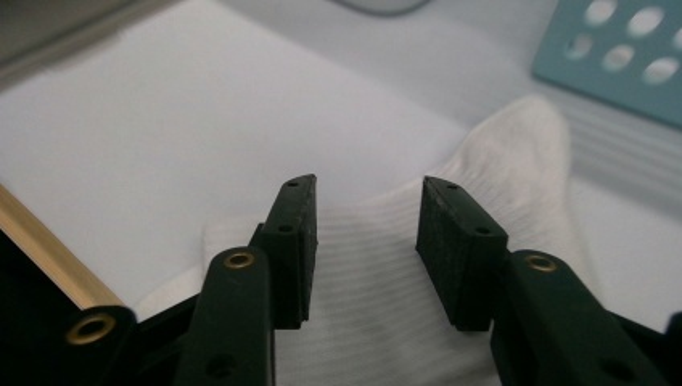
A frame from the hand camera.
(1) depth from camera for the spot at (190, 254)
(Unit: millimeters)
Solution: Estimated at 127 millimeters.
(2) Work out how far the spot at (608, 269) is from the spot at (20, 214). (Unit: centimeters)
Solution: Estimated: 22.1 centimeters.
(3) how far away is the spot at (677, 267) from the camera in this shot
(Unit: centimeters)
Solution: I'd estimate 11.5 centimeters.
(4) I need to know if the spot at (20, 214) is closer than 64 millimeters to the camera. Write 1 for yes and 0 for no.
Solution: 0
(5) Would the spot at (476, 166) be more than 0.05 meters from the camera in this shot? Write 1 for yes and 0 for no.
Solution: 1
